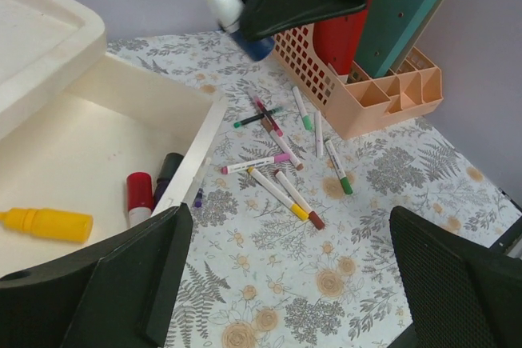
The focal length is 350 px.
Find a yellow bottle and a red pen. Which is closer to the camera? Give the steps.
Yellow bottle: pixel (45, 222), depth ≈ 24.8 cm
Red pen: pixel (250, 92), depth ≈ 68.9 cm
Depths: 24.8 < 68.9
Closer to the camera: yellow bottle
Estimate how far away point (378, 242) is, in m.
0.558
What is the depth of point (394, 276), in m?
0.527
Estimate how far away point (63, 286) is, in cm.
6.7
